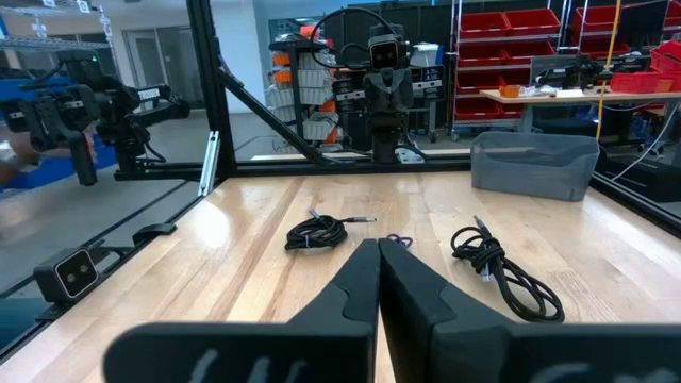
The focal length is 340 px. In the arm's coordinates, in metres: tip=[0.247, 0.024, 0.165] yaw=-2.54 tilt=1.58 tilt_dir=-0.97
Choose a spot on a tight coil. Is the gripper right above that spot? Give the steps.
Tight coil: at (316, 231)
Where the gripper would land: below the image
Offset right in the image ~ -0.056 m
Offset up in the image ~ 0.323 m
Image right, in the arm's axes = (cos(yaw), sin(yaw)) = (cos(-2.54), sin(-2.54)) = (-0.824, -0.566)
Image up, in the arm's axes = (-sin(yaw), cos(yaw)) = (0.566, -0.824)
Move = offset right * image right + offset up * image up = -0.056 * (-0.824, -0.566) + 0.323 * (0.566, -0.824) = (0.229, -0.234) m
Goal = tip + move = (0.247, 0.024) + (0.229, -0.234) = (0.476, -0.210) m
Distance to move = sqrt(0.229**2 + (-0.234)**2) = 0.327 m
Lined up (within 0.02 m)? 0.327 >= 0.02, so no
